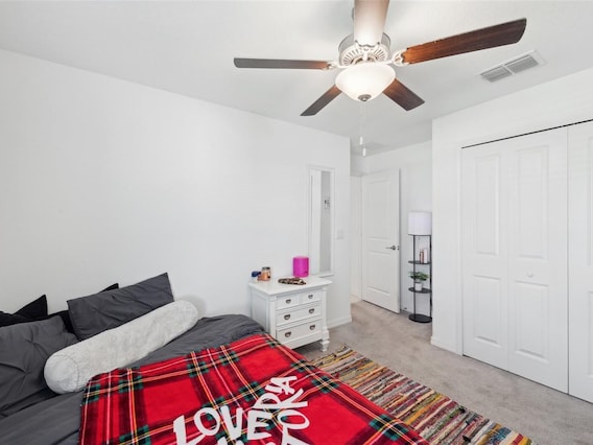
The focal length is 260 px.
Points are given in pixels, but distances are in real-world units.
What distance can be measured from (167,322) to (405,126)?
3.19 m

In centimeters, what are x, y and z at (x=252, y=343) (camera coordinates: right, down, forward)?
(-28, 79, 173)

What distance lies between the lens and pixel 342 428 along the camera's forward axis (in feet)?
3.31

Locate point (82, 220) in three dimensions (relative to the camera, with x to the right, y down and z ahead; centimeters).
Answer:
(-161, -1, 205)

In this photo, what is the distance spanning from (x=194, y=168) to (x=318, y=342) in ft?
7.45

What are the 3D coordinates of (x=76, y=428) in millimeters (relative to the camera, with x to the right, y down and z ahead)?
(-851, 801, 1055)

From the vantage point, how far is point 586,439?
1599 millimetres

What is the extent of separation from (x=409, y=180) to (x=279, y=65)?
10.6ft

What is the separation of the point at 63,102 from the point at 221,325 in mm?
2014

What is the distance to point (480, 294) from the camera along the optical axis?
256 cm

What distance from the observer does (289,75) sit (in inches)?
81.4

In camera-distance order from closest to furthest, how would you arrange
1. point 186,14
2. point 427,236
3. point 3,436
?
point 3,436 < point 186,14 < point 427,236

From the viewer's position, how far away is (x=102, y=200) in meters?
2.12

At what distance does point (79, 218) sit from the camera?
80.4 inches

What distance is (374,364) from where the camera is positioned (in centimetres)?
250

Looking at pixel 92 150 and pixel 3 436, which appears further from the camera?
pixel 92 150

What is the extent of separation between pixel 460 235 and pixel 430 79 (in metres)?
1.58

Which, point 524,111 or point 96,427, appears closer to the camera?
point 96,427

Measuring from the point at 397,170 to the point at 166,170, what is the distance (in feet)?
10.4

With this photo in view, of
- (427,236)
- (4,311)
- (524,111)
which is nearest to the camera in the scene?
(4,311)

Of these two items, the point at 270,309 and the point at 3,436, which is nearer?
the point at 3,436

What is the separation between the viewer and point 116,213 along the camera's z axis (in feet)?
7.14

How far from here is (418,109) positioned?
8.60 ft
